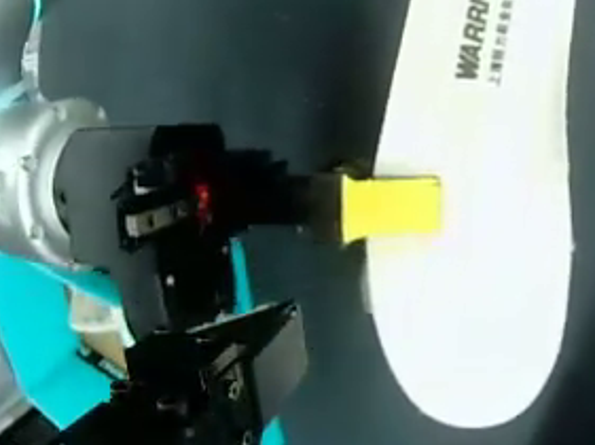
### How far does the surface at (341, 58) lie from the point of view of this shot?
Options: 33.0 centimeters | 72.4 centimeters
33.0 centimeters

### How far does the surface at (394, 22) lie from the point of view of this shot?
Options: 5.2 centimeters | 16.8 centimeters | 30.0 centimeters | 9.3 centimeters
30.0 centimeters

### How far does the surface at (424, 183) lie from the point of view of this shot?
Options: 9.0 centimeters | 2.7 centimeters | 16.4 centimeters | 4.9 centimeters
16.4 centimeters

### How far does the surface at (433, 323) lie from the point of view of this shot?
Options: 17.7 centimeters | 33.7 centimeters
17.7 centimeters

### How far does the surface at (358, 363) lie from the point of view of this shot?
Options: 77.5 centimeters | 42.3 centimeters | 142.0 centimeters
42.3 centimeters

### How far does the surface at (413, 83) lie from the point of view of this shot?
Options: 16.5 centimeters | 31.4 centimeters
16.5 centimeters

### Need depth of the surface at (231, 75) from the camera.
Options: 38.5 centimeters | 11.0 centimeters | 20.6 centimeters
38.5 centimeters

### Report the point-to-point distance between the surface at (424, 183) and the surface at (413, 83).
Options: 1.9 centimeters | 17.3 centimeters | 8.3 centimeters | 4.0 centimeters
4.0 centimeters

